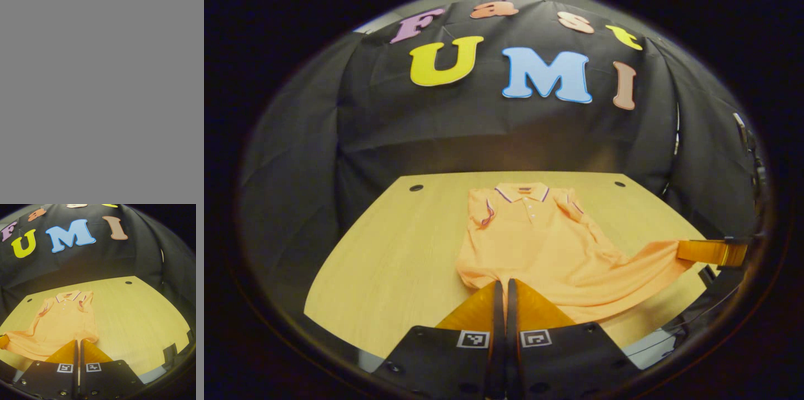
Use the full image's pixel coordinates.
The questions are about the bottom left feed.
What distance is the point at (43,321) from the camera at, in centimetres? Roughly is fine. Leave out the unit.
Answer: 36
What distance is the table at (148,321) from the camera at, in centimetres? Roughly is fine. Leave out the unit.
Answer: 33
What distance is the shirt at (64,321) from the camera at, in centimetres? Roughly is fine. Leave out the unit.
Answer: 37
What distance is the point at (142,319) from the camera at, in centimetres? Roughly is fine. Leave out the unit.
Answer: 34
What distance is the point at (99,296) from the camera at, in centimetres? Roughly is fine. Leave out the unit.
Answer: 53
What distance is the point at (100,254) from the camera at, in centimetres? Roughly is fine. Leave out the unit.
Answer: 59
